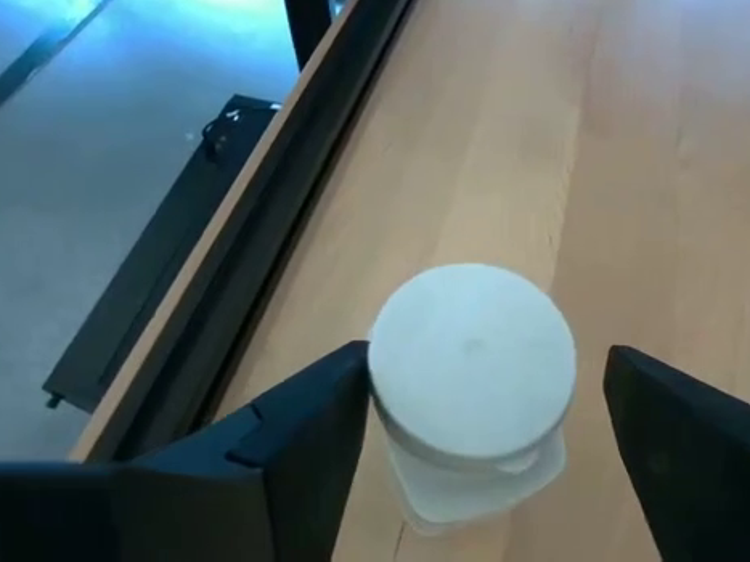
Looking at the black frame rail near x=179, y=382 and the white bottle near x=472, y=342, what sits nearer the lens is the white bottle.
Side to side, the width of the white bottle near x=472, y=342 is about 3.5 cm.
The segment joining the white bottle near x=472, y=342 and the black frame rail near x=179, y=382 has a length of 10.8 cm.
